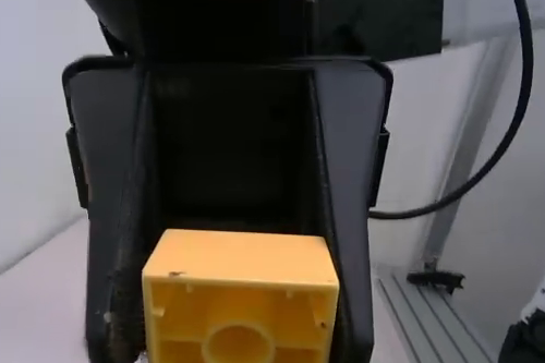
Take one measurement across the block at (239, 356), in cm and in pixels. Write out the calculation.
Physical size ≈ 3.1 cm
Opposite edges: (149, 352), (327, 361)
Size in the image = √((327 − 149)² + (361 − 352)²) = 178 px
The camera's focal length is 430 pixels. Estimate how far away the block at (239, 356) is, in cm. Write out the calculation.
Depth = focal length × physical size ÷ size in the image = 430 × 3.1 ÷ 178 = 7.5 cm
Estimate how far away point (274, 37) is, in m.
0.125
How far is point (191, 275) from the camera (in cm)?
6.9
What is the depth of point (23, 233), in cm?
76.6
